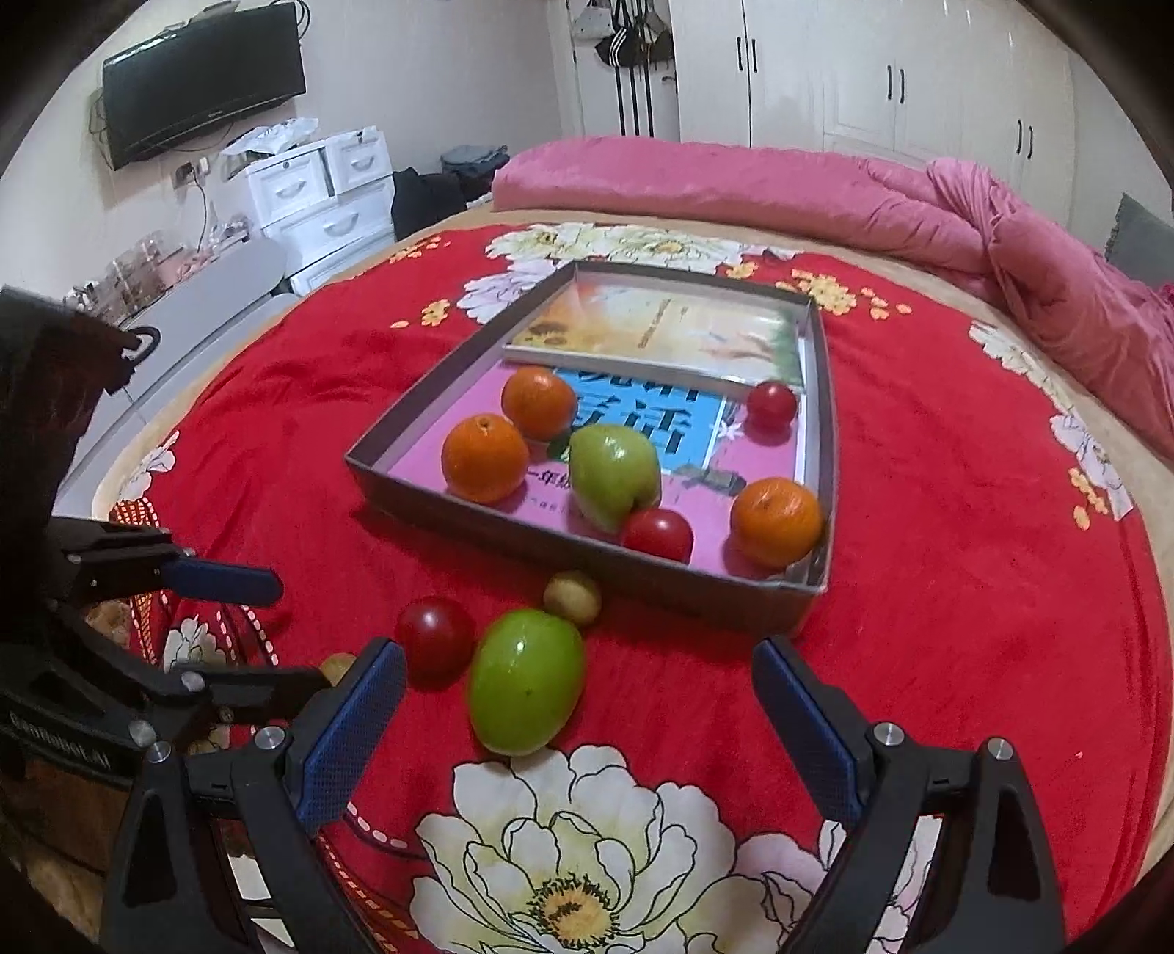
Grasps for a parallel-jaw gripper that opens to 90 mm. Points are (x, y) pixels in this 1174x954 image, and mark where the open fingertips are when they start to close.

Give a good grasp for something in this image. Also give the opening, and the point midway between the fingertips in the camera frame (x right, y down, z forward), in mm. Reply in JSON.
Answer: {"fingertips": [[459, 666], [608, 713]], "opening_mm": 59, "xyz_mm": [-19, 64, 154]}

